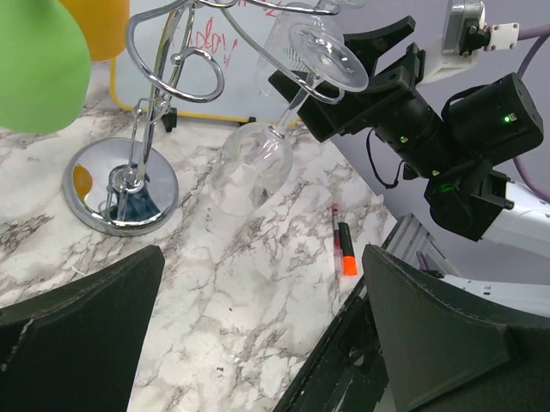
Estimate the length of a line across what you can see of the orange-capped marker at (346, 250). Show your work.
Physical size ≈ 10.5 cm
Edge pixels: (342, 222), (351, 275)
Size in pixels = √((351 − 342)² + (275 − 222)²) = 54 px
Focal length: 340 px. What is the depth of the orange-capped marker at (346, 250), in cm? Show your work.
Distance from the camera = focal length × physical size / size in pixels = 340 × 10.5 / 54 = 66.1 cm
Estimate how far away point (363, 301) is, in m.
0.614
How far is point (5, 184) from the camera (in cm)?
39.8
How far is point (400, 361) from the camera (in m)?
0.106
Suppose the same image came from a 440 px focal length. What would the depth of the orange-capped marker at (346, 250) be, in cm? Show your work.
Distance from the camera = focal length × physical size / size in pixels = 440 × 10.5 / 54 = 85.6 cm
